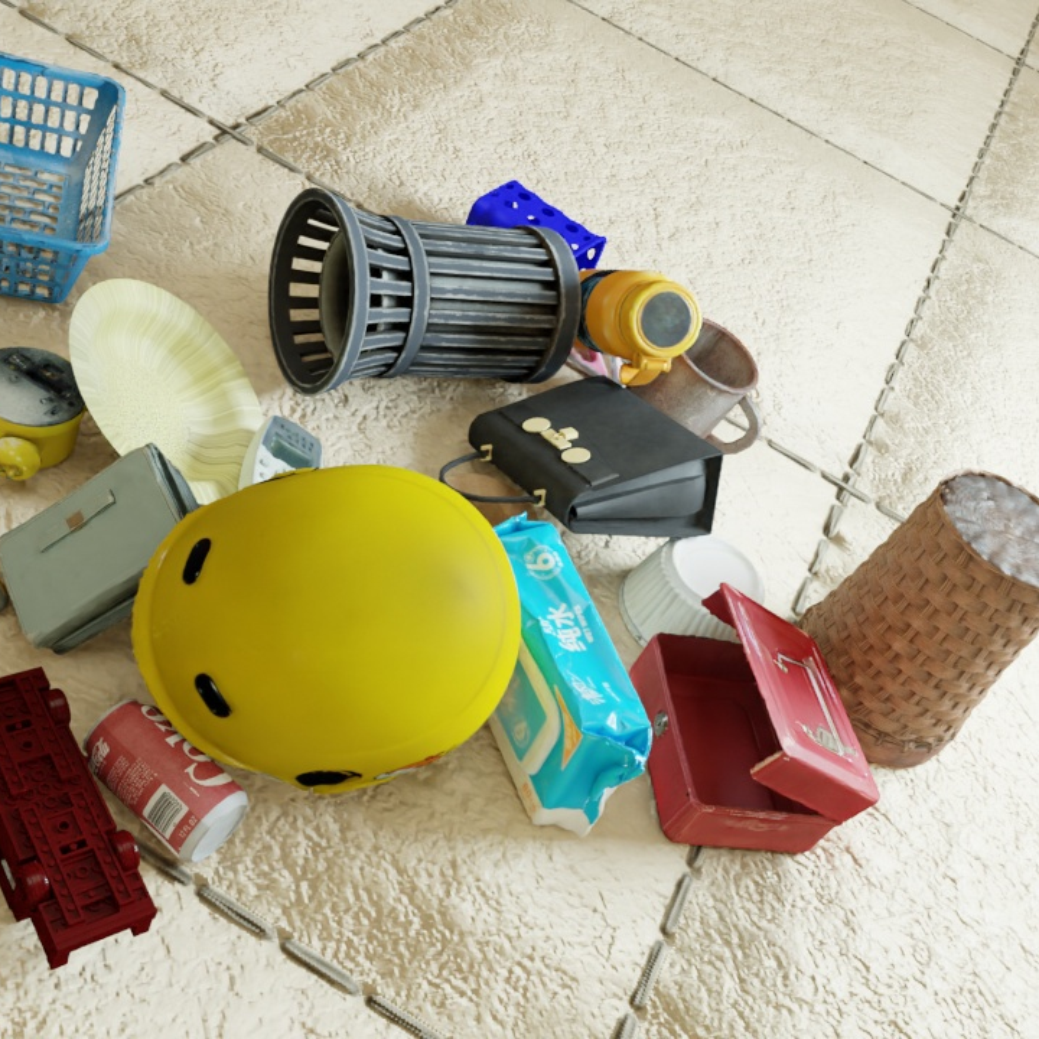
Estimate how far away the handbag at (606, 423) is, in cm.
105.4
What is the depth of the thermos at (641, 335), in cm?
114.5
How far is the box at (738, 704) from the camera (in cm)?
95.3
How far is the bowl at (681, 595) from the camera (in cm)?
104.9
